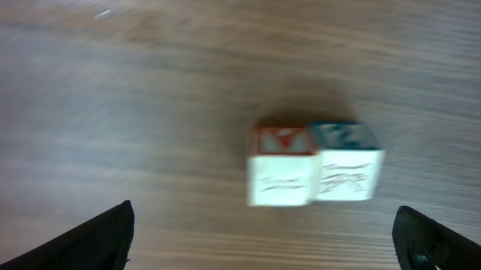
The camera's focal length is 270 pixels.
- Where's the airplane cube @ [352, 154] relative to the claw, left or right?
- right
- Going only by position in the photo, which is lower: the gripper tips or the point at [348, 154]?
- the gripper tips
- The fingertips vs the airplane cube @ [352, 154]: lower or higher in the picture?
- lower
